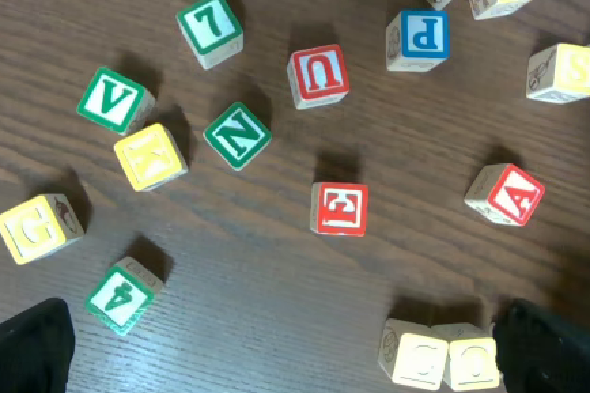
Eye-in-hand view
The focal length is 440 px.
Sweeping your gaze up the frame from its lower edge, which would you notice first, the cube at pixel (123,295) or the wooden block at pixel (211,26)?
The cube.
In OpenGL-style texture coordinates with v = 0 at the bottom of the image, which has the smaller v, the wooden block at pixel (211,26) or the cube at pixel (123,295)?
The cube.
